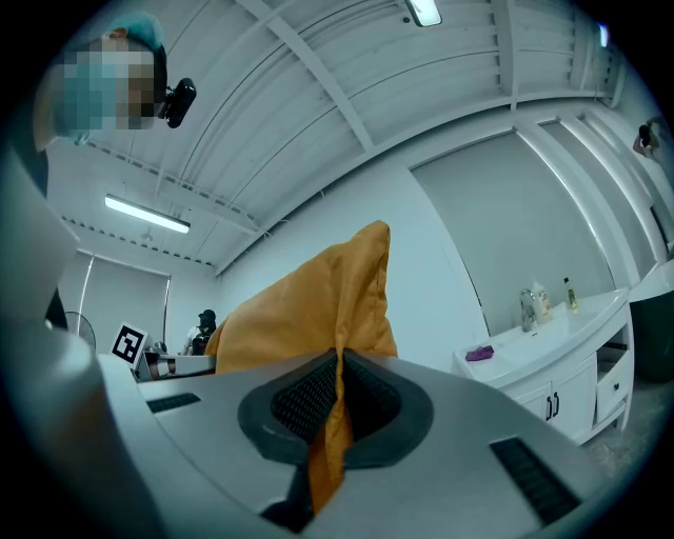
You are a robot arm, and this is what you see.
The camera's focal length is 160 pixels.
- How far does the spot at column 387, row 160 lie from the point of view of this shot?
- 1.52 metres
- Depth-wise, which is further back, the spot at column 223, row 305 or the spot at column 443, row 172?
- the spot at column 223, row 305
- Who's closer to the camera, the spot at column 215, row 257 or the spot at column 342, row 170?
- the spot at column 342, row 170
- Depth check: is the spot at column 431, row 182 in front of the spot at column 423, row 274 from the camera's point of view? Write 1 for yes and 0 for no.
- 0
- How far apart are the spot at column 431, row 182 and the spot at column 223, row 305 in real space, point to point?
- 3.99 metres
